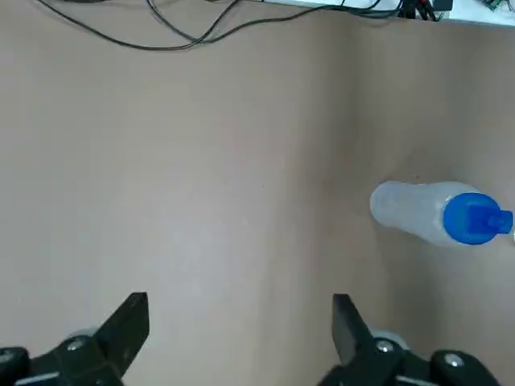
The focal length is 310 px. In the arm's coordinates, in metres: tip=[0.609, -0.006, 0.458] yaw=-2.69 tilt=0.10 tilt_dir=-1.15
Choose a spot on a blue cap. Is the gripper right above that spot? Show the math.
Blue cap: pixel (475, 219)
Spot straight below the gripper: (257, 217)
Gap right in the image ≈ 0.256 m
Gap up in the image ≈ 0.021 m
Image right, in the arm's axes = (cos(yaw), sin(yaw)) = (cos(-2.69), sin(-2.69)) = (-0.900, -0.436)
Image up, in the arm's axes = (-sin(yaw), cos(yaw)) = (0.436, -0.900)
Move = gap right × image right + gap up × image up = 0.256 × (-0.900, -0.436) + 0.021 × (0.436, -0.900) = (-0.221, -0.131) m
New position = tip + move = (0.609, -0.006) + (-0.221, -0.131) = (0.388, -0.137) m
Length of the move = √((-0.221)² + (-0.131)²) = 0.257 m
Lined up (within 0.02 m)? 0.257 ≥ 0.02, so no
